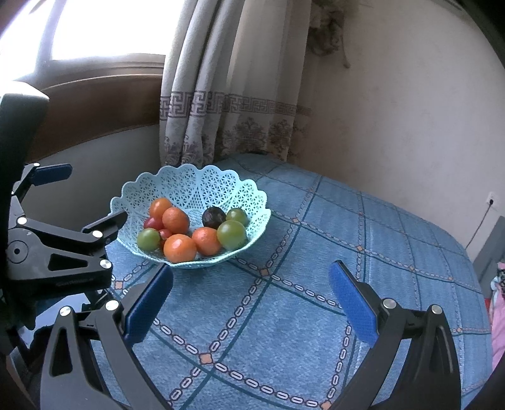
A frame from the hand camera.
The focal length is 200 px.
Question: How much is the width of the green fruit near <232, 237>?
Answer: approximately 33 millimetres

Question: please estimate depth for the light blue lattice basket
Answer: approximately 326 millimetres

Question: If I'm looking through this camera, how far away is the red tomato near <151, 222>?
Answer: approximately 235 millimetres

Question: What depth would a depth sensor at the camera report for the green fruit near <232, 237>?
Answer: approximately 213 millimetres

